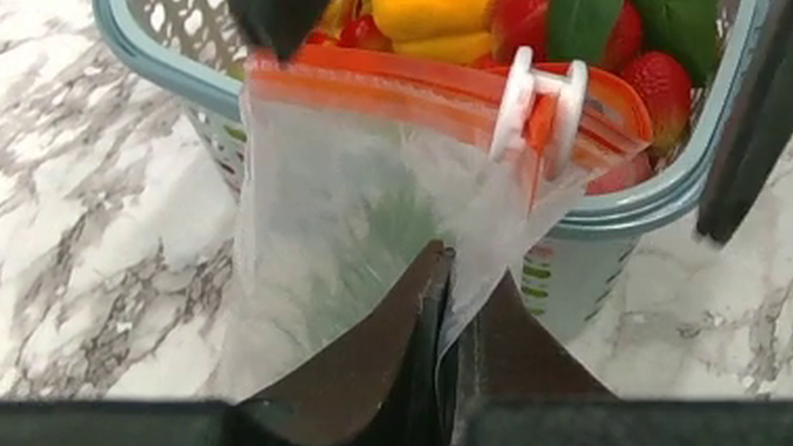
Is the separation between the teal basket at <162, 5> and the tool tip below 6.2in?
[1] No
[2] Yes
[1] No
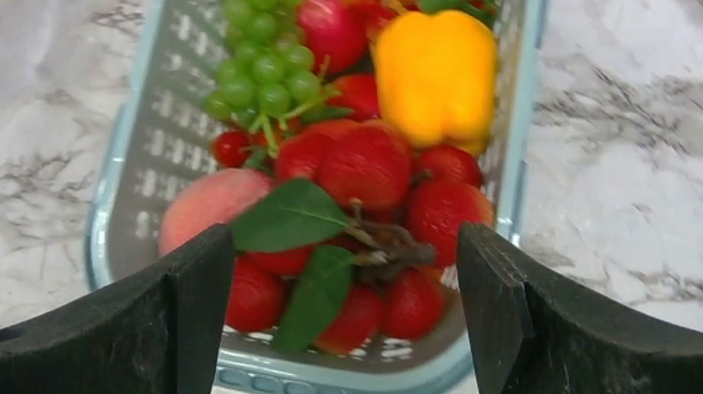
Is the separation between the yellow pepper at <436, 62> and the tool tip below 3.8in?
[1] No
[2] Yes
[1] No
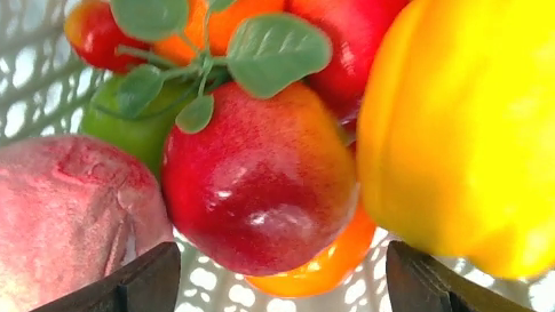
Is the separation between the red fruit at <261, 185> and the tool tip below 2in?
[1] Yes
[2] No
[1] Yes
